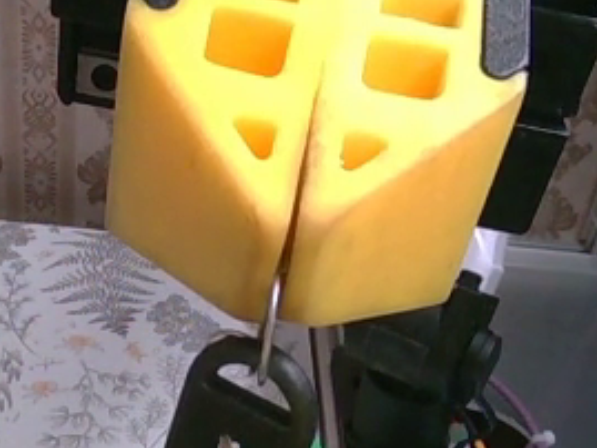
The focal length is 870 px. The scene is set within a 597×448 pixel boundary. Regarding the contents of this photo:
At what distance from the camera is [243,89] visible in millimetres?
99

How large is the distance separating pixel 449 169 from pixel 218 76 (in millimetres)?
29

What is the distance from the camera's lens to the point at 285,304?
9.5cm

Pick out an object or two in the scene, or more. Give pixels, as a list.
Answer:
- dark-headed key (236,418)

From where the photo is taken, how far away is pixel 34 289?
689 mm

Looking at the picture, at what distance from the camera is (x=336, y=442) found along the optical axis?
1.912 feet

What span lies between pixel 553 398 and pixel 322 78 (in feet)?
2.020

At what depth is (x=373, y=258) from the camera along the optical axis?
0.100m

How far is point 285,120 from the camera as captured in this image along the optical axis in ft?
0.321

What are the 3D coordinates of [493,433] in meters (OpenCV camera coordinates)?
(0.137, 0.149, 0.623)

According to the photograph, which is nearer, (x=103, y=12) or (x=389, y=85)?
(x=389, y=85)

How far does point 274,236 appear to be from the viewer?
0.297 feet

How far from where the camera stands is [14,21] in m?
0.746

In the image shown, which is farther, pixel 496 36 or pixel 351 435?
pixel 351 435

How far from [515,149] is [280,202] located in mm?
86

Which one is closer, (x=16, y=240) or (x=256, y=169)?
(x=256, y=169)

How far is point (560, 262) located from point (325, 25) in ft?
2.579

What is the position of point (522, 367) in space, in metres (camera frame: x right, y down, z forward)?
(0.177, 0.114, 0.704)
